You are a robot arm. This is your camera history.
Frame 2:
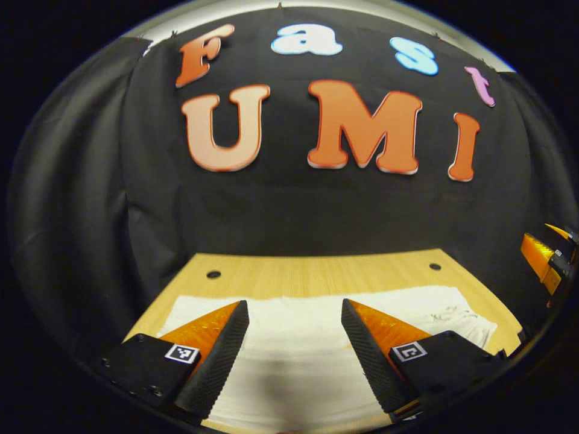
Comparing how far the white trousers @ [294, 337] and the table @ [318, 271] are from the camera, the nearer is the white trousers.
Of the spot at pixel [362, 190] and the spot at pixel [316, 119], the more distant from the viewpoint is the spot at pixel [362, 190].
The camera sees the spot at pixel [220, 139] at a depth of 531 mm.
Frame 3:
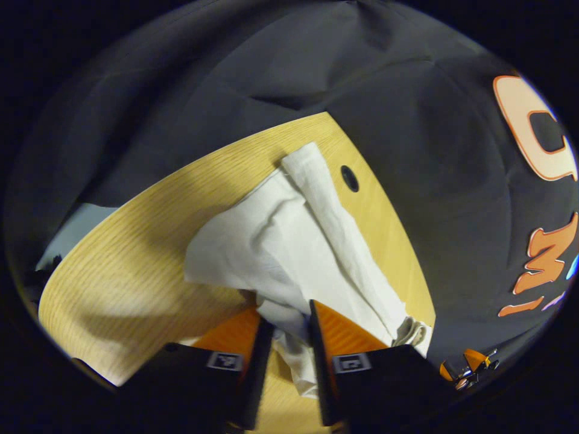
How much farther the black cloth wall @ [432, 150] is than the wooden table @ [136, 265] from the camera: 217 mm.
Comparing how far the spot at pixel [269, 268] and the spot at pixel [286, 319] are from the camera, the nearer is the spot at pixel [286, 319].
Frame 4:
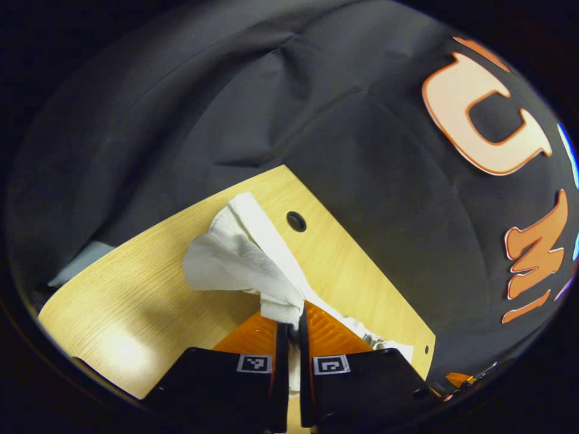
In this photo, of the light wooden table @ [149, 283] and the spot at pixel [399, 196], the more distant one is the spot at pixel [399, 196].
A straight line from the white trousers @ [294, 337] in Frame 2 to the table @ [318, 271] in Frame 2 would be 301 mm long.
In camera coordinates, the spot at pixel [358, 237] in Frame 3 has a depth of 207 mm.
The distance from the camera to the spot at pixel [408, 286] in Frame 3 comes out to 392 mm.
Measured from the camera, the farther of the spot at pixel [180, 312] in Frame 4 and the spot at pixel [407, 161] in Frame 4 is the spot at pixel [407, 161] in Frame 4.
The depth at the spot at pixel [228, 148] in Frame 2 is 542 mm.
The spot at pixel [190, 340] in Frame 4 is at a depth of 163 mm.
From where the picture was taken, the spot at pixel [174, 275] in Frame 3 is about 101 mm away.
